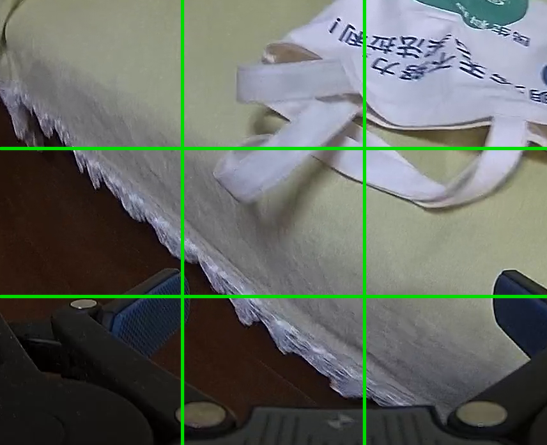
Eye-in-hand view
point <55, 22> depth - 671 mm.
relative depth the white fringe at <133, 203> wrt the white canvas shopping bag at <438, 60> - 228 mm.
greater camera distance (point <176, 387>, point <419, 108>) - Point <419, 108>.
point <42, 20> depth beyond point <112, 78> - 161 mm.
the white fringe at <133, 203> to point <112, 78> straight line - 173 mm.
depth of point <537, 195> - 309 mm.
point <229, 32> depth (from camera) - 538 mm.
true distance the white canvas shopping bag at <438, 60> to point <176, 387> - 408 mm.
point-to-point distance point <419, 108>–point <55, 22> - 607 mm.
